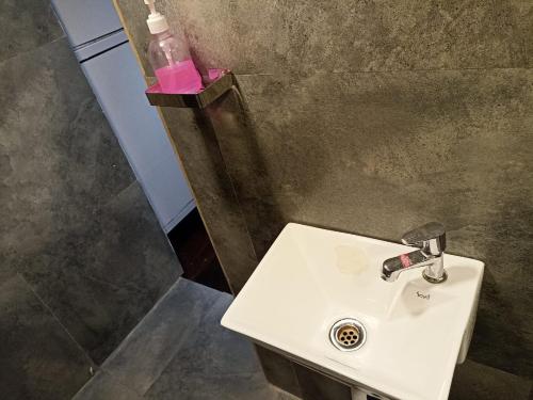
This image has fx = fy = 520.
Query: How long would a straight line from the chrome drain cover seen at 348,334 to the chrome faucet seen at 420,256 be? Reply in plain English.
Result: Approximately 21cm.
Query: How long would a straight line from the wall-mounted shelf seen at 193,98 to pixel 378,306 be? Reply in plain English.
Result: Approximately 48cm.
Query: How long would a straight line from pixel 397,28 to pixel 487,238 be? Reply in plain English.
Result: Approximately 35cm.
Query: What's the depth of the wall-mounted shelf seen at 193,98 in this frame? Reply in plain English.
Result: Somewhere near 82cm.
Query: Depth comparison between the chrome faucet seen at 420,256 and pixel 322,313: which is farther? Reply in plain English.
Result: Pixel 322,313 is further.
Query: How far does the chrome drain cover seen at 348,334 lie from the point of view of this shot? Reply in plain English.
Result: 91cm or so.
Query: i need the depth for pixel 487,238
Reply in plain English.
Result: That's 81cm.
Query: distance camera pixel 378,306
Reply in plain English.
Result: Somewhere near 91cm.
